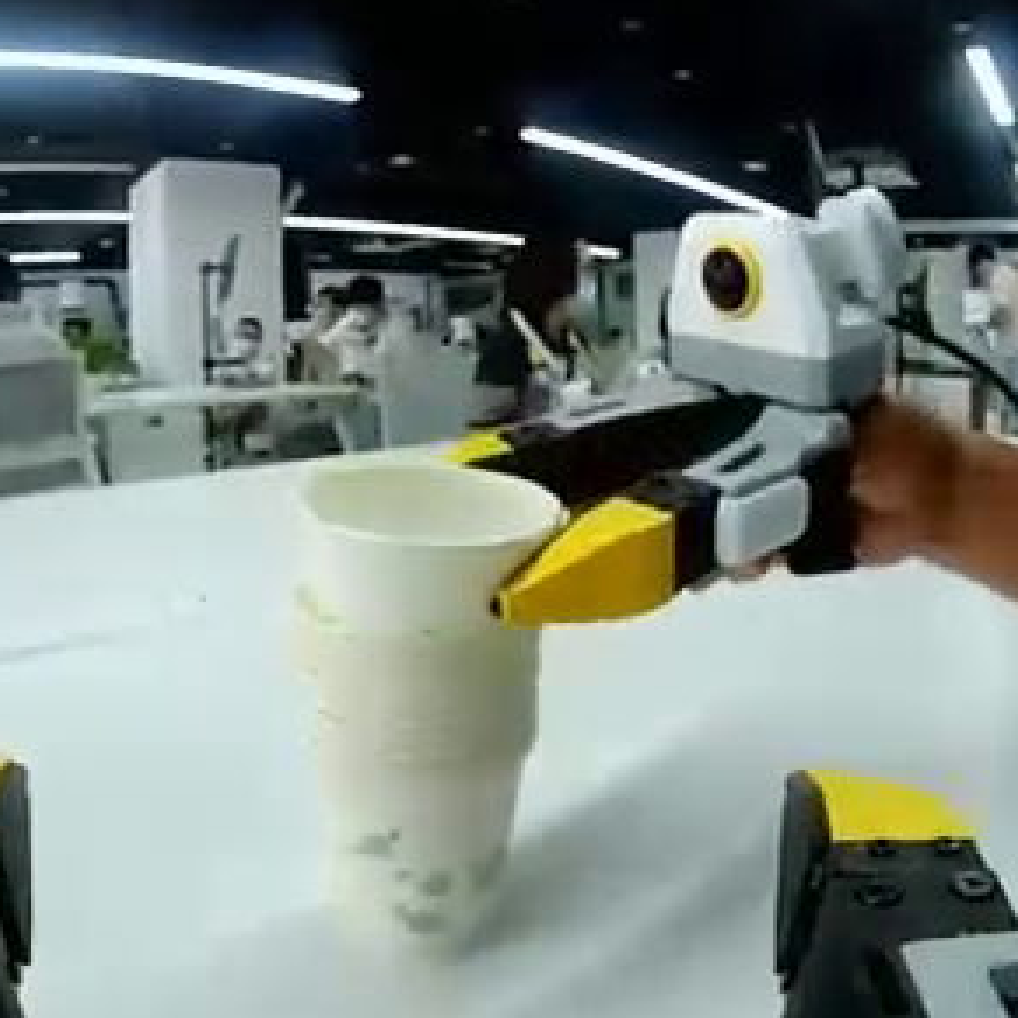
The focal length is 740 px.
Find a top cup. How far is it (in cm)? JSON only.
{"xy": [411, 543], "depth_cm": 17.1}
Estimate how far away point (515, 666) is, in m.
0.189
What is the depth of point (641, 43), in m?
3.555
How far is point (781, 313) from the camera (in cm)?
22.5
